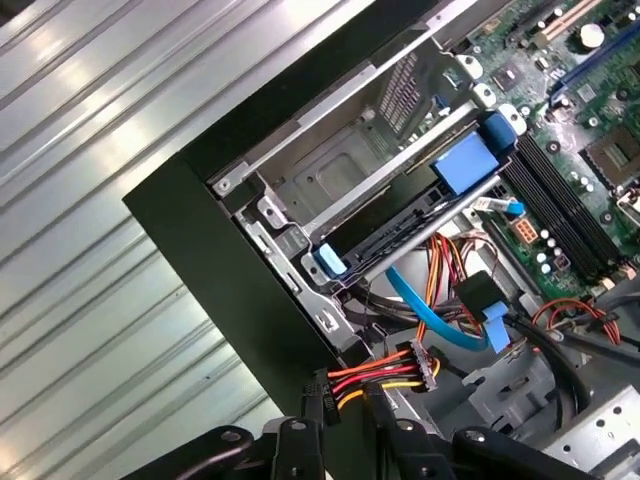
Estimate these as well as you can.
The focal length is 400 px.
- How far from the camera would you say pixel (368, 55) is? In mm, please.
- About 181 millimeters.
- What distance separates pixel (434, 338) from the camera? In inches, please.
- 13.7 inches or so.
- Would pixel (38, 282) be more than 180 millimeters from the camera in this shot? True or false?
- true
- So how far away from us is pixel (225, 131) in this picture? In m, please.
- Estimated at 0.181 meters.
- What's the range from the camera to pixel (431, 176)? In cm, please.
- Looks like 19.9 centimeters.
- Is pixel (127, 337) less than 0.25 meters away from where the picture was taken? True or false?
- false
